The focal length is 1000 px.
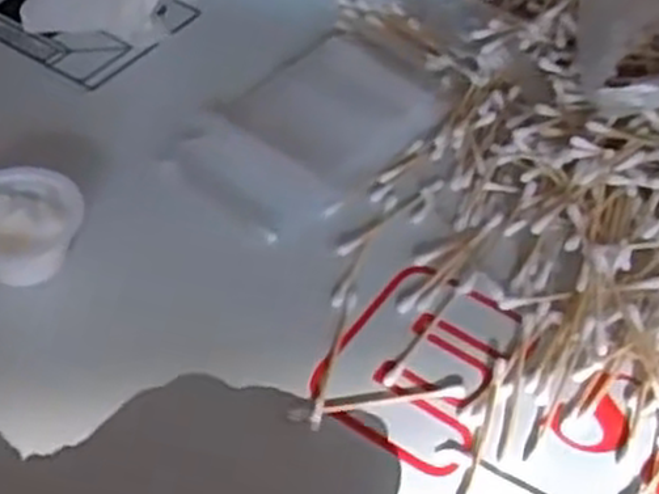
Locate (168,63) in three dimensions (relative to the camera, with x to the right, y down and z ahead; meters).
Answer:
(-0.086, -0.098, 0.535)

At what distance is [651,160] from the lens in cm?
45.9

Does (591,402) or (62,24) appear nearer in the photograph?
(591,402)

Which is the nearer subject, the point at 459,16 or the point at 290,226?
the point at 290,226

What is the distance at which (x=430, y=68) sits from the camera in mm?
544

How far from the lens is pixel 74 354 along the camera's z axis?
414mm

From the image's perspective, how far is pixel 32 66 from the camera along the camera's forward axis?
529 millimetres

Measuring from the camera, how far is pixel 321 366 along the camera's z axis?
16.24 inches

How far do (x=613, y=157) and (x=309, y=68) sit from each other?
16.7cm

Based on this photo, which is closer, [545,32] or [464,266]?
[464,266]

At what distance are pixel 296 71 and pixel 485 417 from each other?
0.721 feet

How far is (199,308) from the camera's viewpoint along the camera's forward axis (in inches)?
17.00

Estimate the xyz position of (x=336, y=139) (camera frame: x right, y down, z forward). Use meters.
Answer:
(0.003, -0.053, 0.498)

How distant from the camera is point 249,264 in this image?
44.8cm

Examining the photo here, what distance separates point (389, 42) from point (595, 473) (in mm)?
271

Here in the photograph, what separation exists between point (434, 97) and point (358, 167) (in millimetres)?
62

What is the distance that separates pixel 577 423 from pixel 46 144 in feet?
0.934

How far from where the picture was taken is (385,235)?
464mm

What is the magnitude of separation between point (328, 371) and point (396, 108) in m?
0.163

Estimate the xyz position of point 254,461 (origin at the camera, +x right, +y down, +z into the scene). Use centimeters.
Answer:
(-2.9, 8.3, 38.7)

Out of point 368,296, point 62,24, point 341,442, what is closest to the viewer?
point 341,442

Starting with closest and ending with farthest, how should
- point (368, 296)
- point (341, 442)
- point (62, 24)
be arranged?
1. point (341, 442)
2. point (368, 296)
3. point (62, 24)

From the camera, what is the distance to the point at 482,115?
0.505 meters
